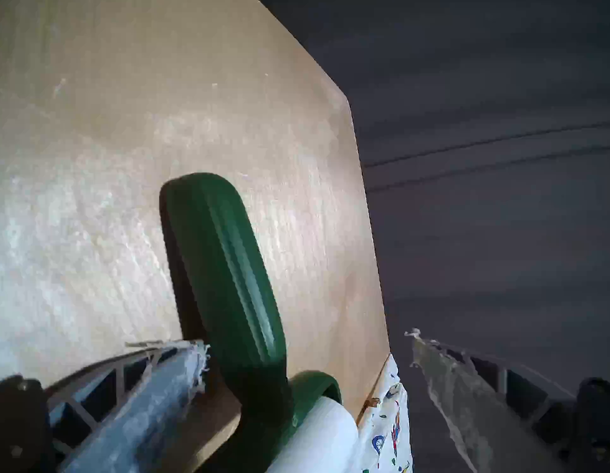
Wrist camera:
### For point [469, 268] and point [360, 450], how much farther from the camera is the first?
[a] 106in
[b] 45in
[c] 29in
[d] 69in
c

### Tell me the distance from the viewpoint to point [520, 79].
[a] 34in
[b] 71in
a

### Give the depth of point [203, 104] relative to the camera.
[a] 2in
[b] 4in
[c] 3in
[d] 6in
d

